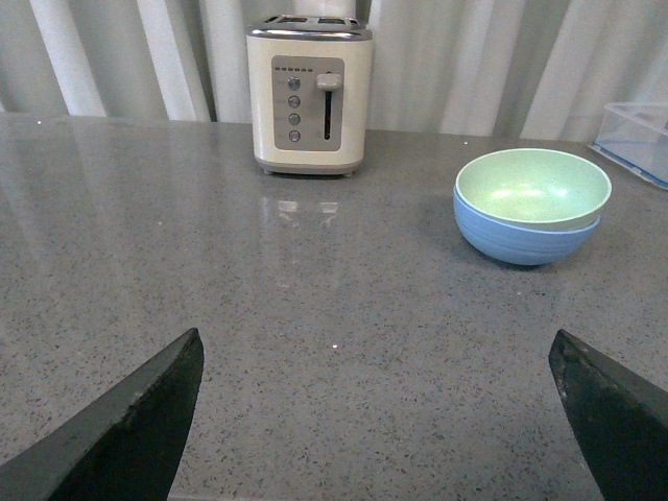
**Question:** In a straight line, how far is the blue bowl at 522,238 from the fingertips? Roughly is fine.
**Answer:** Around 31 centimeters

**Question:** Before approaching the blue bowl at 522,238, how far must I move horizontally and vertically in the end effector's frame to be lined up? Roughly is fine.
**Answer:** 16 centimeters to the right / 10 centimeters down

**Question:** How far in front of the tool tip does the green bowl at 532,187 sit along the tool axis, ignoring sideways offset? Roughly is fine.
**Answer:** Around 36 centimeters

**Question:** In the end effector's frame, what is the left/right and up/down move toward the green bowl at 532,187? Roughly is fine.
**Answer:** 21 centimeters to the right / 9 centimeters down

